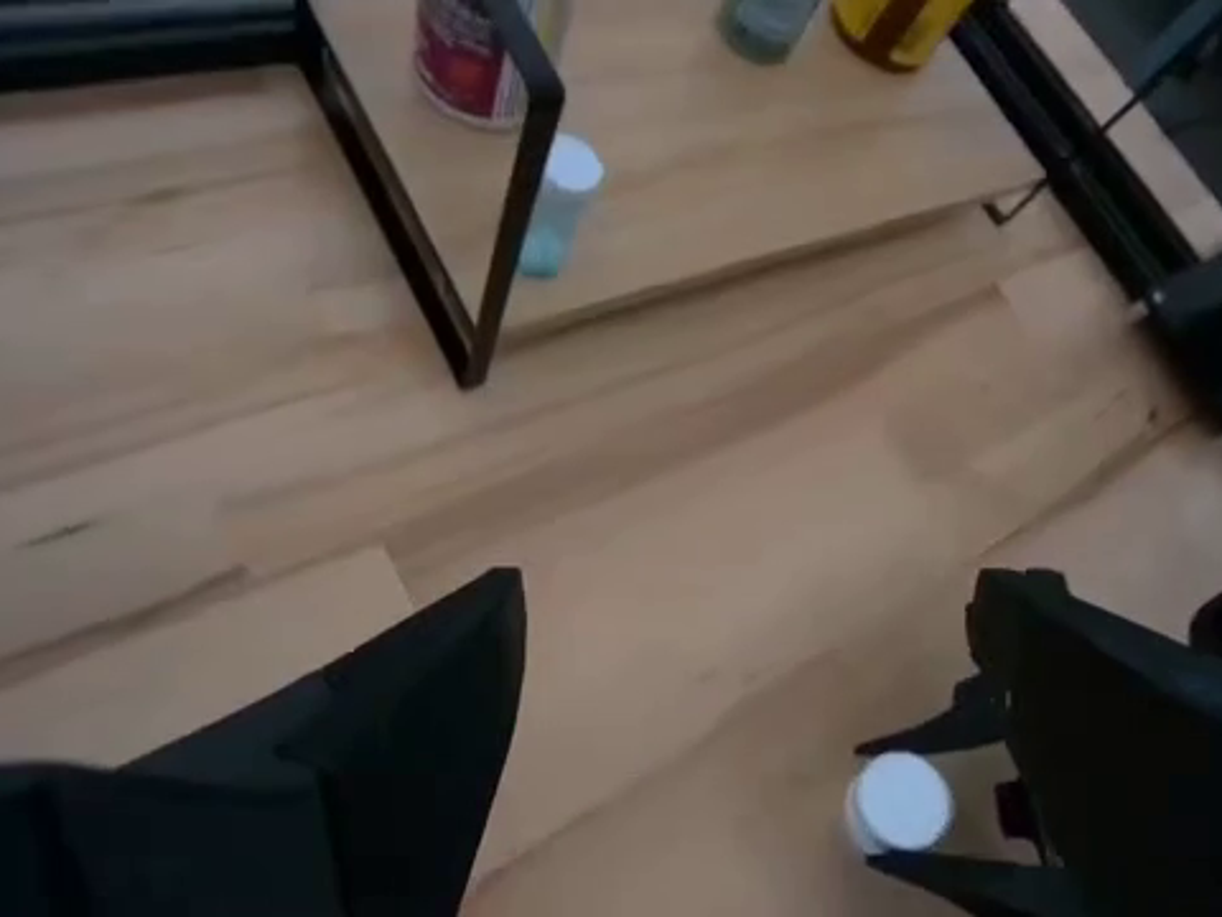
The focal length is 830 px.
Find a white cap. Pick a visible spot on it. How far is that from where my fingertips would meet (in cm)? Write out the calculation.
Where the fingertips would meet: at (761, 611), depth ≈ 11.0 cm
White cap: at (902, 793), depth ≈ 31.1 cm
Ahead = object depth - fingertip depth = 31.1 - 11.0 = 20.1 cm
Right of the fingertips ≈ 7.2 cm
Down from the fingertips ≈ 10.5 cm
Total distance = √(ahead² + right² + down²) = √(20.1² + 7.2² + 10.5²) = 23.8 cm
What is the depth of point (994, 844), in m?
0.385
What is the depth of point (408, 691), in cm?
7.1
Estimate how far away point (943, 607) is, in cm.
42.8
